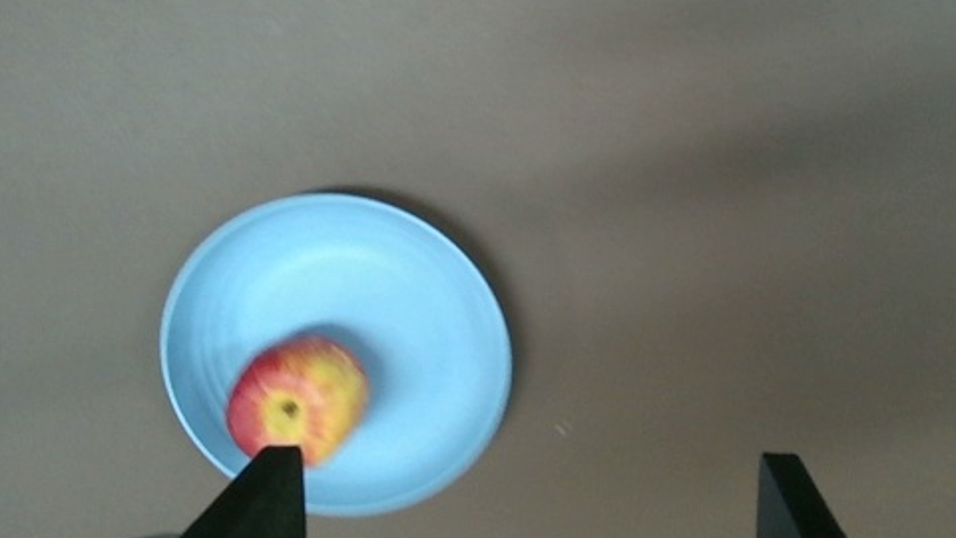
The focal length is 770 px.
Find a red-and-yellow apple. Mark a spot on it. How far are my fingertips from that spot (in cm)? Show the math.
Where the fingertips would meet: pixel (533, 497), depth ≈ 16.4 cm
Red-and-yellow apple: pixel (299, 395), depth ≈ 41.2 cm
Forward = object depth - fingertip depth = 41.2 - 16.4 = 24.8 cm
Right of the fingertips ≈ -14.1 cm
Down from the fingertips ≈ 3.9 cm
Total distance = sqrt(forward^2 + right^2 + down^2) = sqrt(24.8^2 + (-14.1)^2 + 3.9^2) = 28.8 cm
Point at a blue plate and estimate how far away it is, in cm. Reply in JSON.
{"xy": [357, 271], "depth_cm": 45.2}
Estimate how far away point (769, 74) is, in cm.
44.7
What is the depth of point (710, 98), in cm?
44.8
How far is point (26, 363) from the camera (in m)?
0.456
